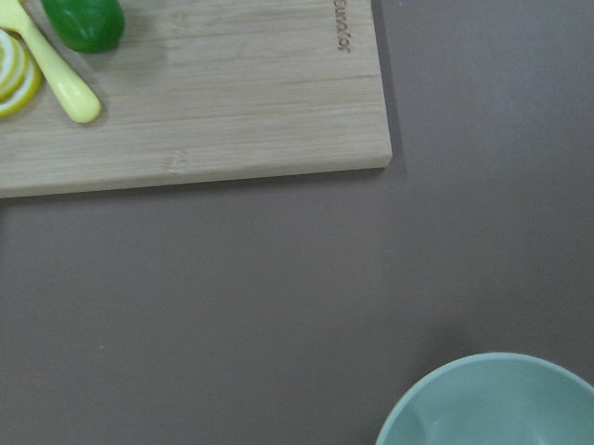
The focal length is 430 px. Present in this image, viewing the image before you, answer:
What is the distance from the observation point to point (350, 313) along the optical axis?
0.279 metres

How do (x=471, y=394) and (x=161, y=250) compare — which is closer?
(x=471, y=394)

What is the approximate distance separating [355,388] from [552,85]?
0.855 ft

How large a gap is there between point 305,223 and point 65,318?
169 millimetres

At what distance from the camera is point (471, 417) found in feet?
0.844

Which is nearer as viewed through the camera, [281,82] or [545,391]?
[545,391]

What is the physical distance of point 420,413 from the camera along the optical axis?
0.822 ft

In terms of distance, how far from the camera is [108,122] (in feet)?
0.975

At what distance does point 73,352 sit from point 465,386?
0.240 metres

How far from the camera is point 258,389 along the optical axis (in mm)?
268

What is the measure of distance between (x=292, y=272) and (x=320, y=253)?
0.022m

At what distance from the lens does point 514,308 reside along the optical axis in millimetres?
278

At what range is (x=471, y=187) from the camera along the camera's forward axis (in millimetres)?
299

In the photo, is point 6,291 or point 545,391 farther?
point 6,291

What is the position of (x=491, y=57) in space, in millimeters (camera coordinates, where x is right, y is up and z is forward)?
(146, 126, 325)

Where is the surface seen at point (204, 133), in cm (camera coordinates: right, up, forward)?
(-6.3, 6.3, 29.5)

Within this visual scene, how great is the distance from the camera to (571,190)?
0.976ft

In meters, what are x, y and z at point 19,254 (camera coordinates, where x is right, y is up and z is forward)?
(-0.189, -0.020, 0.292)

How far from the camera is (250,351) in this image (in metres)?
0.274

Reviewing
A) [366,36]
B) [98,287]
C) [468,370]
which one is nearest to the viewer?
[468,370]

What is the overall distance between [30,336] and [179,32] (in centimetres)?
23.3

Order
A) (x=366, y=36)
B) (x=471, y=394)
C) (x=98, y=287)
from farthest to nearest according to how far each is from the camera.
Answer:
(x=366, y=36) > (x=98, y=287) > (x=471, y=394)

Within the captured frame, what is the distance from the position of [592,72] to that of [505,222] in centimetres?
14.1
